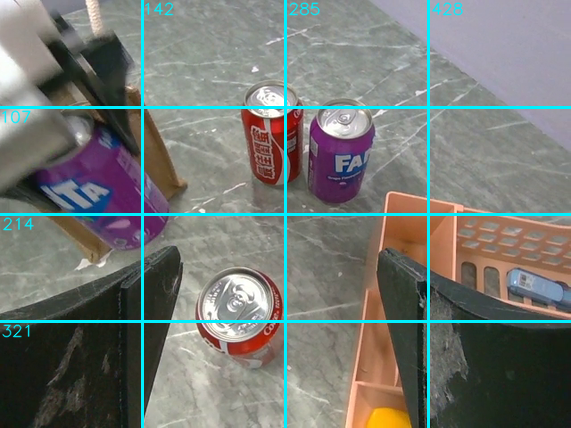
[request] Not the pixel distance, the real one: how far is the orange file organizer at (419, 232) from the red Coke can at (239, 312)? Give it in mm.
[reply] 217 millimetres
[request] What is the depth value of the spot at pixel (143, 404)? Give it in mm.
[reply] 109 millimetres
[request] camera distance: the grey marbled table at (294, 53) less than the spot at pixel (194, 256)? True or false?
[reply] false
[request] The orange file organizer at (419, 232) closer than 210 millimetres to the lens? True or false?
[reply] false
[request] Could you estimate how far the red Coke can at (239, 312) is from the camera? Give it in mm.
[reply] 246 millimetres
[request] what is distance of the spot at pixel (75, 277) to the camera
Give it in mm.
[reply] 380 millimetres
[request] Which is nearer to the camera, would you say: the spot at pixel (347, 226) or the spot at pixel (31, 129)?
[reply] the spot at pixel (31, 129)
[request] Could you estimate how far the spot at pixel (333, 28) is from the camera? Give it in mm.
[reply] 599 millimetres
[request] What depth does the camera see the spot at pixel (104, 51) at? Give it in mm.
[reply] 204 millimetres
